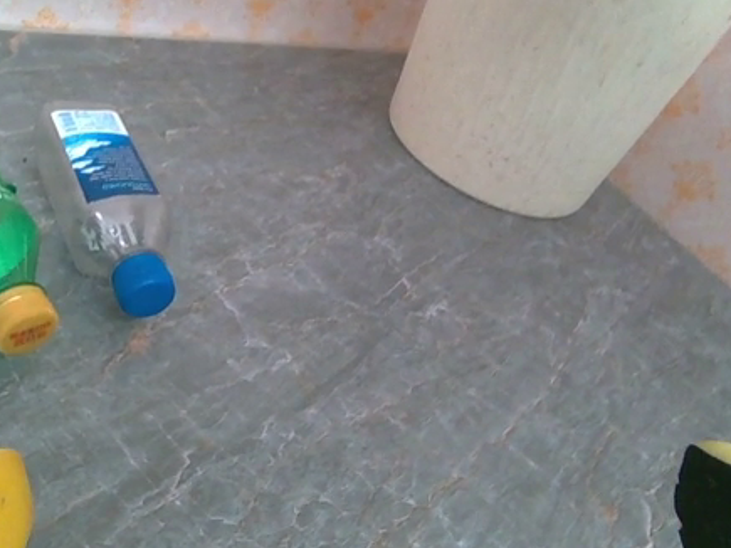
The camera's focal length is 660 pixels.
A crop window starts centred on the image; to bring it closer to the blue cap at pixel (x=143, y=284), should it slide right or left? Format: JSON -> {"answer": "left"}
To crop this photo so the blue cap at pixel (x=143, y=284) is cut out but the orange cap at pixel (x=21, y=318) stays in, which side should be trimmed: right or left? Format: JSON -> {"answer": "right"}
